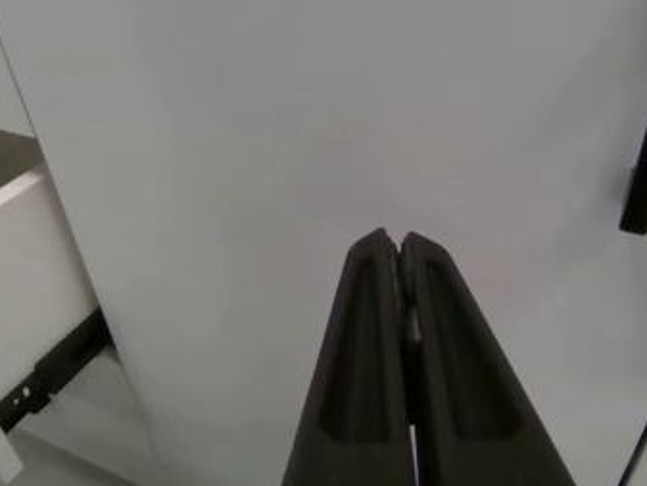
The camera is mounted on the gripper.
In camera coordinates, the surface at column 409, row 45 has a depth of 10 inches.
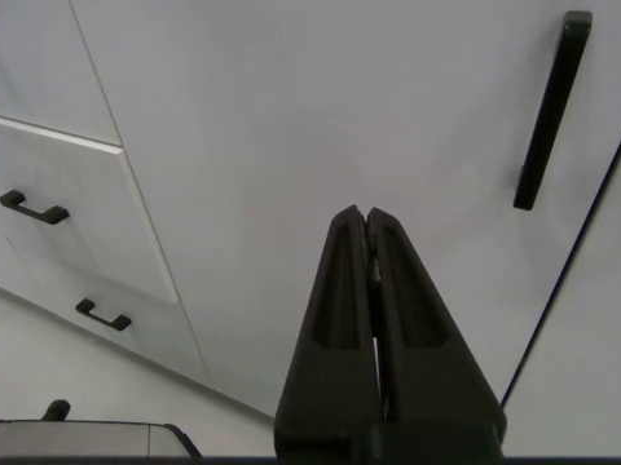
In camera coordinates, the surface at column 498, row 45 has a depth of 8 inches.
